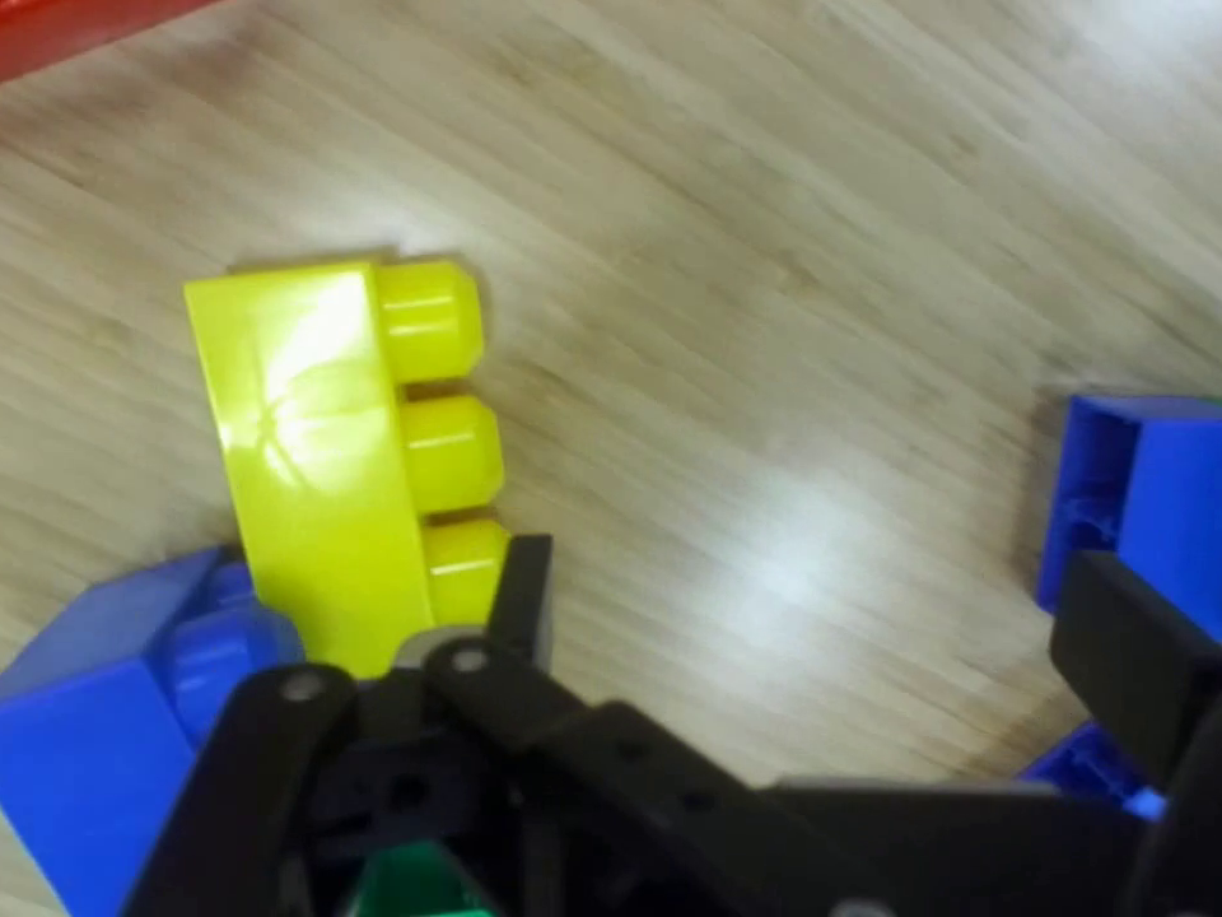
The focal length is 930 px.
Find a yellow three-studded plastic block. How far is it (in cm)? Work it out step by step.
Location: (337, 466)
Opposite edges: (230, 491), (497, 428)
Span in the image = sqrt((497 - 230)^2 + (491 - 428)^2) = 274 px
Actual span: about 5.7 cm
Distance from the camera = focal length * actual span / span in the image = 930 * 5.7 / 274 = 19.3 cm
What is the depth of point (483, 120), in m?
0.211
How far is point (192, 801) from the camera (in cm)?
8.9
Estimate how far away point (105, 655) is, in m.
0.178
